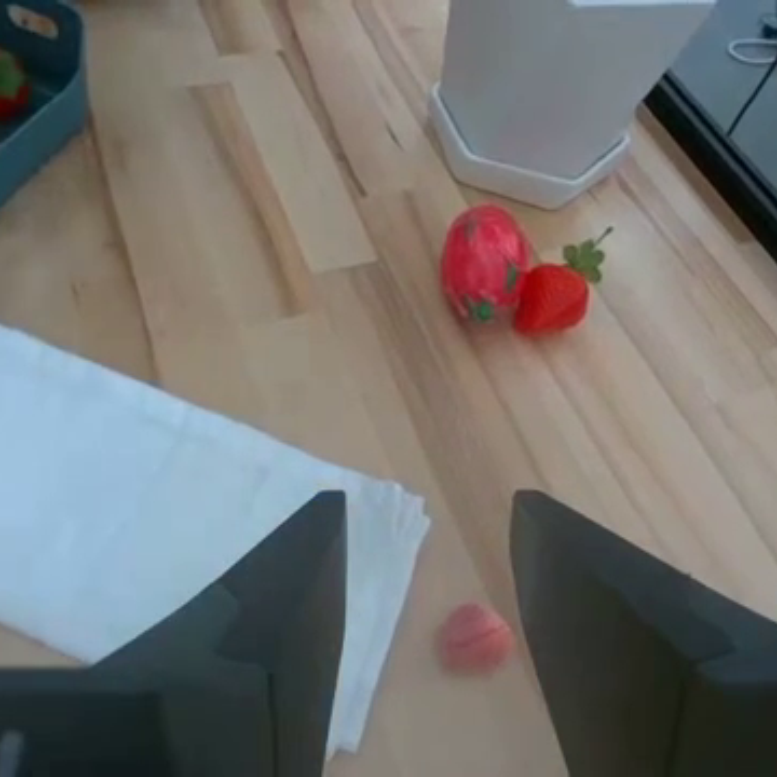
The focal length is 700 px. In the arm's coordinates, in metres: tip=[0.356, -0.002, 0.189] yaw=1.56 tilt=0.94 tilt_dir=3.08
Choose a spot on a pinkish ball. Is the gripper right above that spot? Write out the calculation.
Pinkish ball: pixel (473, 637)
Going straight down, the gripper lands at: (360, 711)
Gap right in the image ~ 0.044 m
Gap up in the image ~ 0.026 m
Image right, in the arm's axes = (cos(yaw), sin(yaw)) = (cos(1.56), sin(1.56)) = (0.011, 1.000)
Image up, in the arm's axes = (-sin(yaw), cos(yaw)) = (-1.000, 0.011)
Move = gap right * image right + gap up * image up = 0.044 * (0.011, 1.000) + 0.026 * (-1.000, 0.011) = (-0.026, 0.044) m
Goal = tip + move = (0.356, -0.002) + (-0.026, 0.044) = (0.330, 0.042) m
Distance to move = sqrt((-0.026)**2 + 0.044**2) = 0.051 m
Lined up (within 0.02 m)? 0.051 >= 0.02, so no
